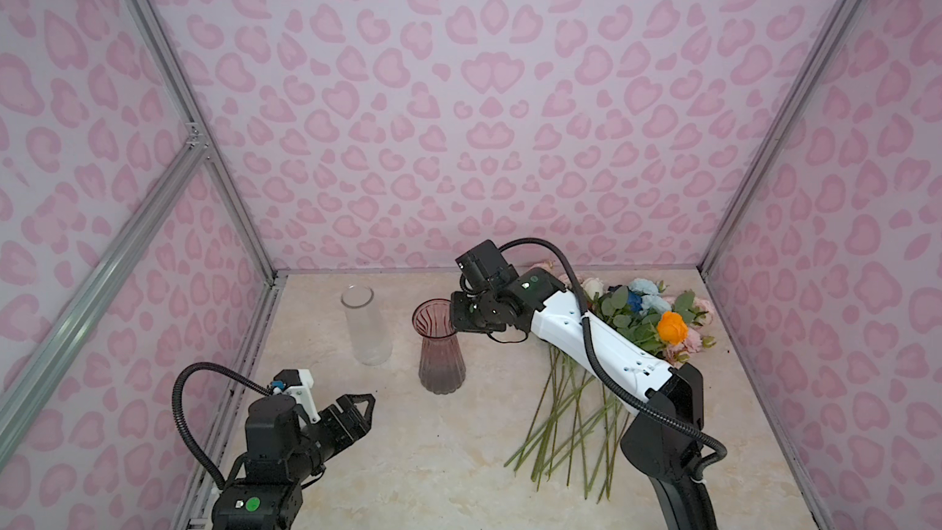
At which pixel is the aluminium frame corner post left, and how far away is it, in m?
(158, 44), 0.807 m
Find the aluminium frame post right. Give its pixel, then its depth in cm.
(745, 198), 106.6 cm
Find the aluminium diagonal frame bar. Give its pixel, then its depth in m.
(7, 409), 0.541 m
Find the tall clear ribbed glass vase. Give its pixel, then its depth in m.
(357, 296), 0.921 m
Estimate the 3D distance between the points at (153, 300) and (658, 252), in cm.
117.4
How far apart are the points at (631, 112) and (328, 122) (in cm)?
63.1
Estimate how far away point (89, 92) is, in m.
0.694
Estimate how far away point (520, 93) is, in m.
0.921
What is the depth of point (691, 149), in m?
1.004
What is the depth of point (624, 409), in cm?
96.5
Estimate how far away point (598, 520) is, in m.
0.834
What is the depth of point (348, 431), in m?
0.659
